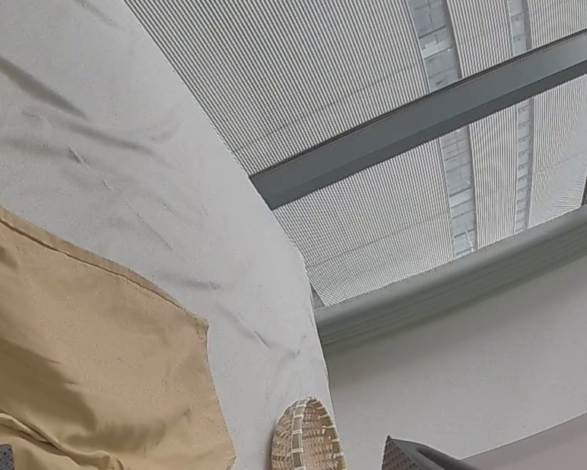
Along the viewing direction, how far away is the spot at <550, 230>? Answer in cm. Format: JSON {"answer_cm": 191}
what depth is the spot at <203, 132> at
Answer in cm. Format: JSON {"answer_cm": 106}
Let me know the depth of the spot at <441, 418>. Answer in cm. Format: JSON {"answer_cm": 186}
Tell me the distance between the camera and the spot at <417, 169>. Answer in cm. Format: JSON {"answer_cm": 165}
